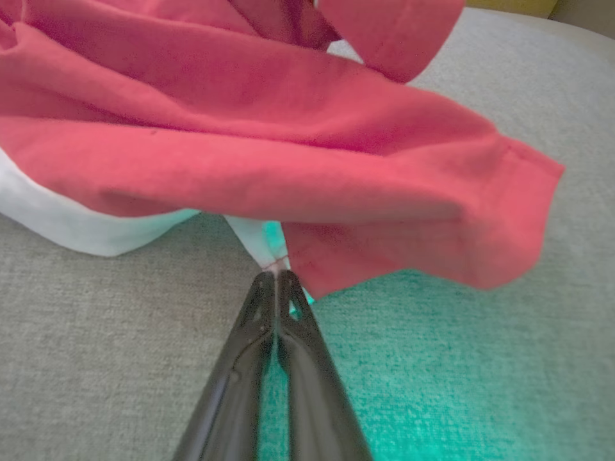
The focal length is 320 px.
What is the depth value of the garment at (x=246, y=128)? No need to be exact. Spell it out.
Ten centimetres

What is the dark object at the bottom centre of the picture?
The gripper's fingers

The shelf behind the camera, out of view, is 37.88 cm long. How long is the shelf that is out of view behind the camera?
37.88 cm

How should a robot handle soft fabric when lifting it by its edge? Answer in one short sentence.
Pinch the edge firmly and lift it slowly so the fabric doesn't slip or snag.

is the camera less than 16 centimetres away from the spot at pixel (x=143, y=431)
Yes

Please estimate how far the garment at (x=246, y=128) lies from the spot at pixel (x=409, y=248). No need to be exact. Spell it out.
Six centimetres

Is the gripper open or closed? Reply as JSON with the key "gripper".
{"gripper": "closed"}

